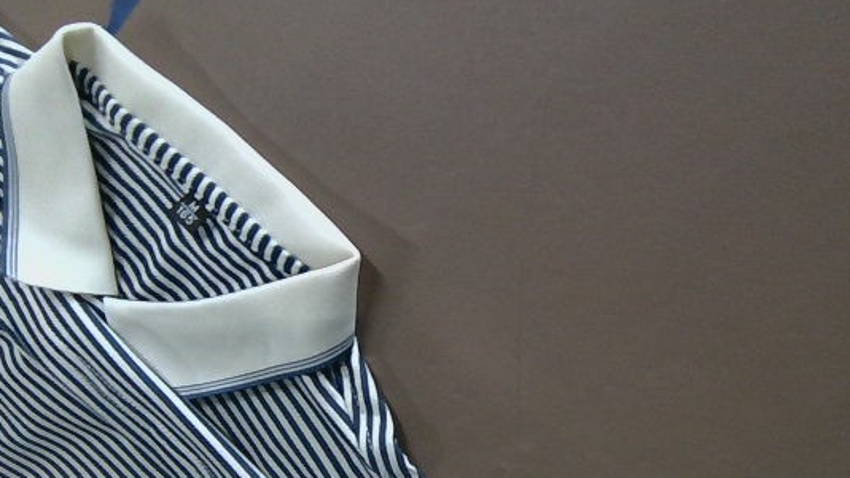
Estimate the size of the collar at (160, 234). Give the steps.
Physical size ≈ 18.9 cm
Edge pixels: (2, 111), (324, 361)
Size in pixels = √((324 - 2)² + (361 - 111)²) = 408 px
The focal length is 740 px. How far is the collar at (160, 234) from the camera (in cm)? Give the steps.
Distance = focal length × physical size / size in pixels = 740 × 18.9 / 408 = 34.3 cm
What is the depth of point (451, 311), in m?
0.305
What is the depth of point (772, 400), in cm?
27.7
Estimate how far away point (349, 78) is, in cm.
29.9
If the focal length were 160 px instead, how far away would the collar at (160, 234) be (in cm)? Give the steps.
Distance = focal length × physical size / size in pixels = 160 × 18.9 / 408 = 7.4 cm
